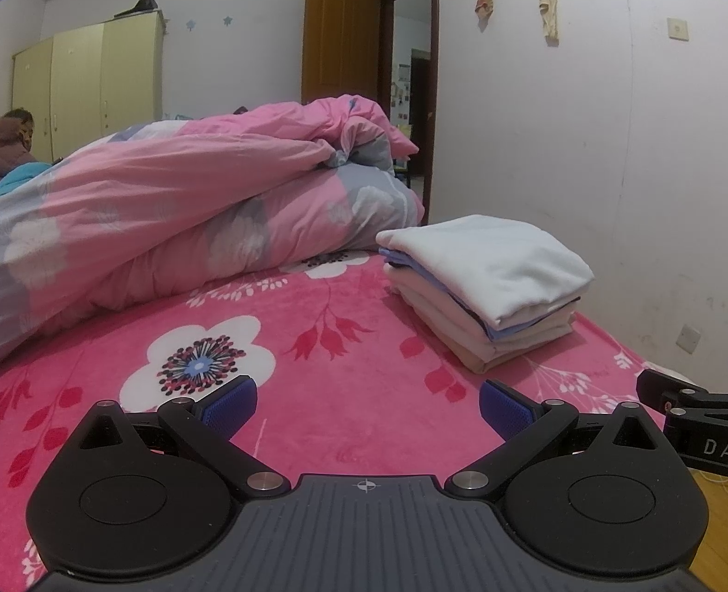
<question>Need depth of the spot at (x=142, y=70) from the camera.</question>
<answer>143.2 cm</answer>
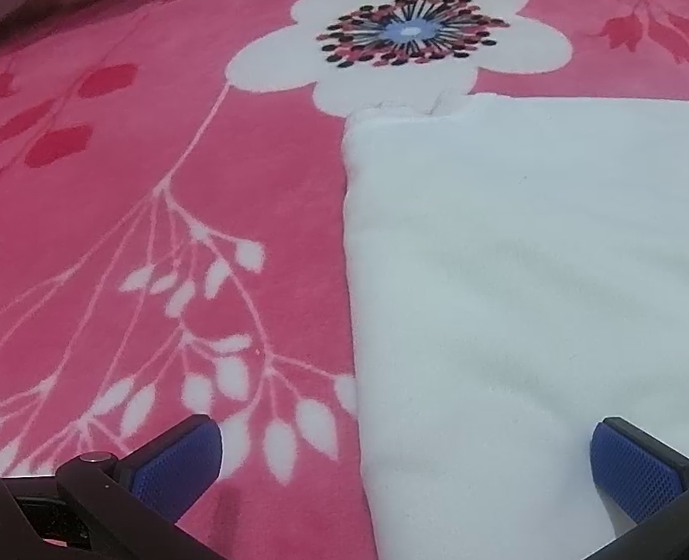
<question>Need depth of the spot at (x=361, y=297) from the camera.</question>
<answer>19.1 cm</answer>
